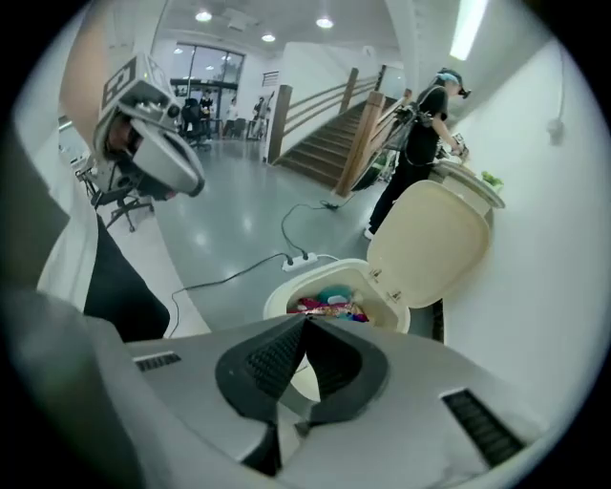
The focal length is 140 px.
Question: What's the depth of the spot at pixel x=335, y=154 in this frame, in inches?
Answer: 92.5

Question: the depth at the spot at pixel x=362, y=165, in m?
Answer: 1.849

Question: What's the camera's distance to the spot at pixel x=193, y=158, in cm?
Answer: 13.3

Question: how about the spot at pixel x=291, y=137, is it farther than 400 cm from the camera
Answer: No.

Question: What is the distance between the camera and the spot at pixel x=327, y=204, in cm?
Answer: 161.9

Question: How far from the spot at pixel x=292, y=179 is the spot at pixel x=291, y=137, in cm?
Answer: 116.1

